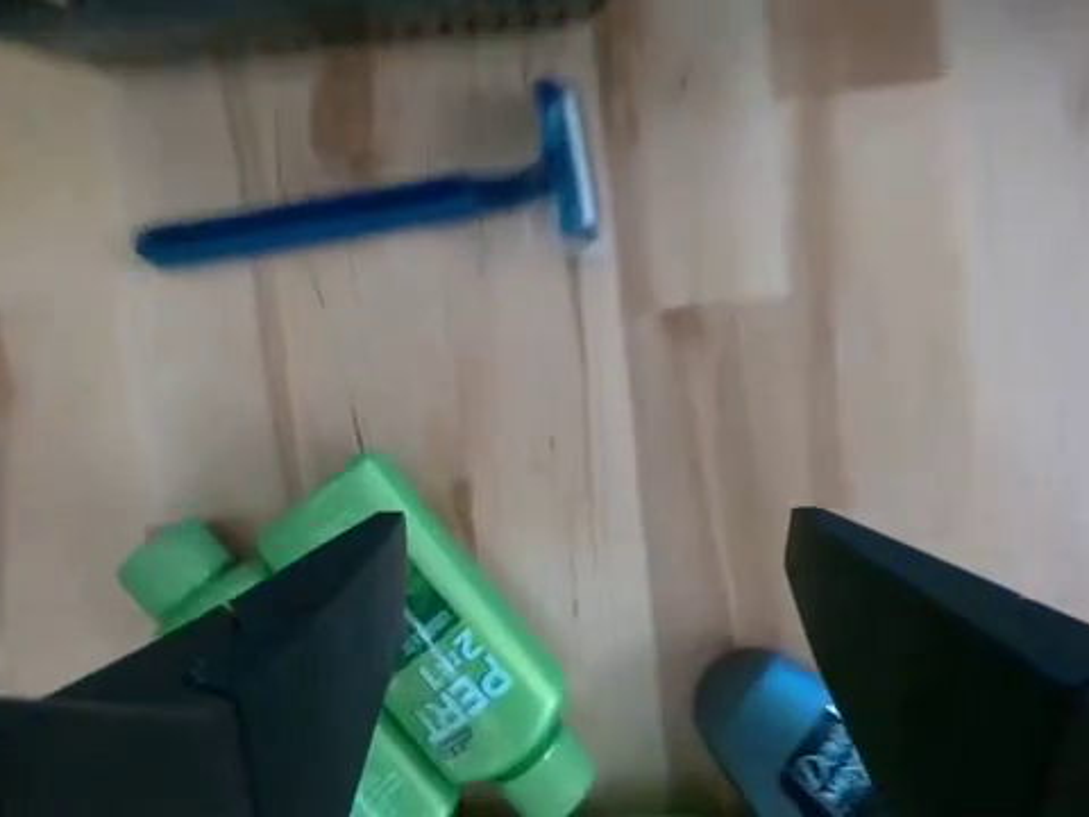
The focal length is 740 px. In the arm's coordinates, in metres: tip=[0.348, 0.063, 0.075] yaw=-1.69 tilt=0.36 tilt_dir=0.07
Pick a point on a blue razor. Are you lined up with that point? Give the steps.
Blue razor: pixel (370, 209)
Spot straight below the gripper: (604, 479)
Gap right in the image ≈ -0.057 m
Gap up in the image ≈ 0.067 m
Image right, in the arm's axes = (cos(yaw), sin(yaw)) = (cos(-1.69), sin(-1.69)) = (-0.119, -0.993)
Image up, in the arm's axes = (-sin(yaw), cos(yaw)) = (0.993, -0.119)
Move = gap right * image right + gap up * image up = -0.057 * (-0.119, -0.993) + 0.067 * (0.993, -0.119) = (0.073, 0.049) m
Goal = tip + move = (0.348, 0.063) + (0.073, 0.049) = (0.421, 0.112) m
Distance to move = sqrt(0.073^2 + 0.049^2) = 0.088 m
Lined up (within 0.02 m)? 0.088 >= 0.02, so no
